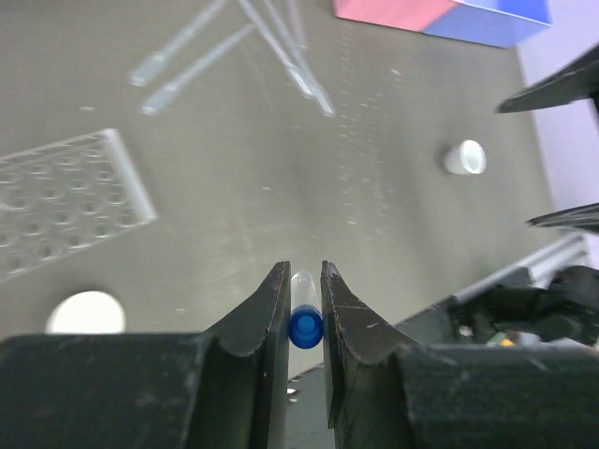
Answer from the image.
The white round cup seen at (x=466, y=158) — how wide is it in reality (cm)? 5.5 cm.
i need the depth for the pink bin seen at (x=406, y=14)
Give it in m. 0.461 m.
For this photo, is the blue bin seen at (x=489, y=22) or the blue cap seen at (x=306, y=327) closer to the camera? The blue cap.
